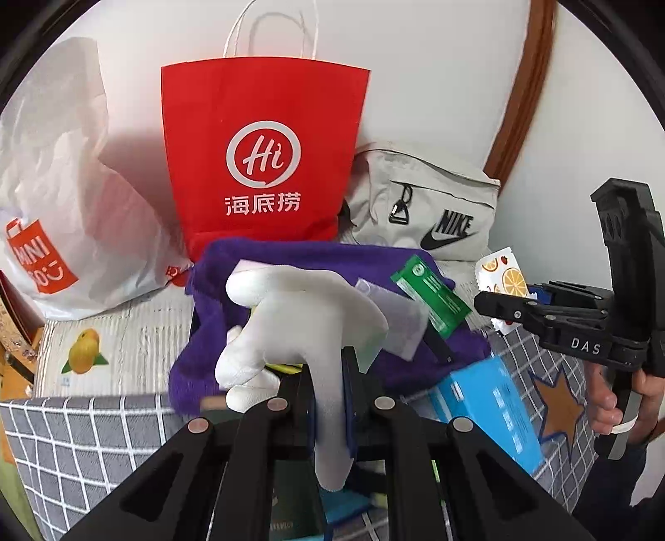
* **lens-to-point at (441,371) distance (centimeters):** 24.7
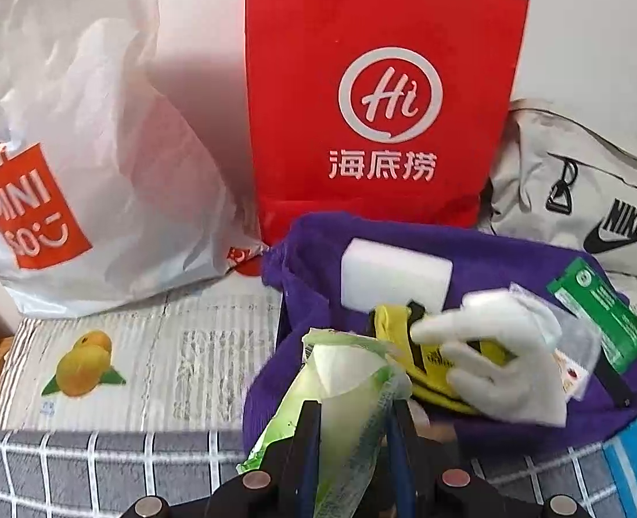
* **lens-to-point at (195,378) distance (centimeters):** 24.2
